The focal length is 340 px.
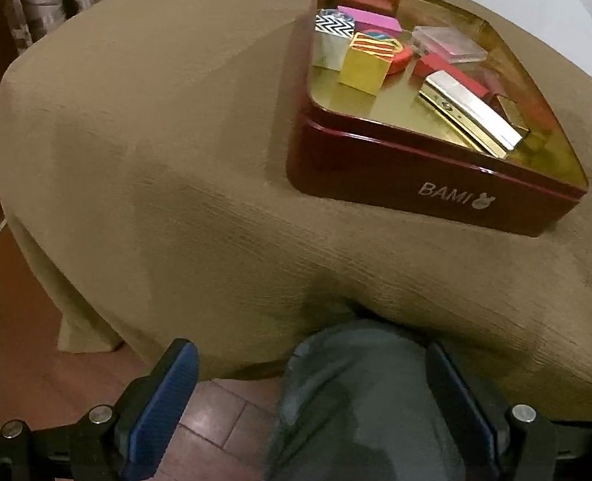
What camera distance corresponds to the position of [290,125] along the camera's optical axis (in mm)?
198

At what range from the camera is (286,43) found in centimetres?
24.8

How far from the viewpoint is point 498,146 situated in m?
0.198

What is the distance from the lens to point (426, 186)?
0.155m

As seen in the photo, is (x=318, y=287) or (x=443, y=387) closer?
(x=443, y=387)

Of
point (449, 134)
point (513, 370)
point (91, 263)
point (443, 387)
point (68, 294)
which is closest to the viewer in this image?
point (443, 387)

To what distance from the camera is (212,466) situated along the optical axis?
54.1cm

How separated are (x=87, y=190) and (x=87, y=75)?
0.095m

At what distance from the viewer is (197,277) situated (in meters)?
0.225

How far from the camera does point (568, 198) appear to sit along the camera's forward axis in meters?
0.145

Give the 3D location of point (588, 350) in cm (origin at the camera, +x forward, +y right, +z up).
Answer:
(15.3, 18.8, -6.9)

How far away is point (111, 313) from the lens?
12.83 inches

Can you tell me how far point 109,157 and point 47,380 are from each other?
0.678m

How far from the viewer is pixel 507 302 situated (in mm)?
162

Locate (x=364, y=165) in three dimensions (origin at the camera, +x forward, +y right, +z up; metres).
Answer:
(0.147, 0.030, 0.033)

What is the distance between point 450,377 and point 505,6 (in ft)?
2.179

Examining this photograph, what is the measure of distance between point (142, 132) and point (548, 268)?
269 mm

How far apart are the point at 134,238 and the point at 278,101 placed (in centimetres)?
13.8

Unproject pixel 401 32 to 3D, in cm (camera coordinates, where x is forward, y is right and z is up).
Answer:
(26.1, 9.3, 19.0)

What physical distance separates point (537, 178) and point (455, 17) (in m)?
0.230

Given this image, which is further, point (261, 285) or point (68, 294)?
point (68, 294)

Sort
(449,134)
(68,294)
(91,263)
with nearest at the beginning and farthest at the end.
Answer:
(449,134)
(91,263)
(68,294)

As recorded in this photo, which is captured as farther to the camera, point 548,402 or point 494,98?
point 494,98
